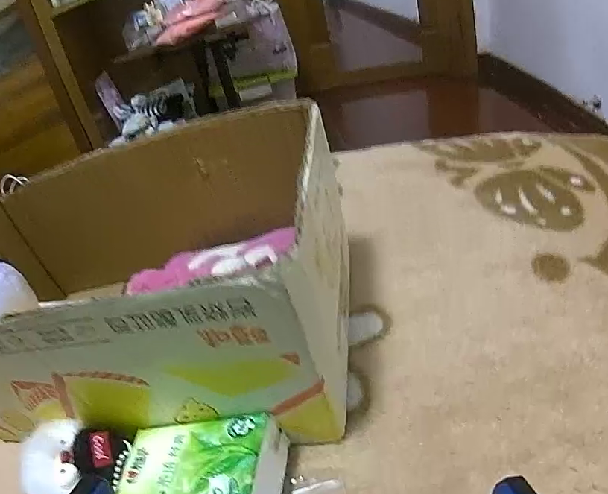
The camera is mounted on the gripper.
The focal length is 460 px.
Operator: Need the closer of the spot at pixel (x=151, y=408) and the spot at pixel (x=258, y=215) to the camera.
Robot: spot at pixel (x=151, y=408)
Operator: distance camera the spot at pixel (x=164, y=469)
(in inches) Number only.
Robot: 6.7
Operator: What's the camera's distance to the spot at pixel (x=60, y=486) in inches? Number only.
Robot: 6.9
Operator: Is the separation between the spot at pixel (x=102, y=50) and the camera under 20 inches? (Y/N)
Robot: N
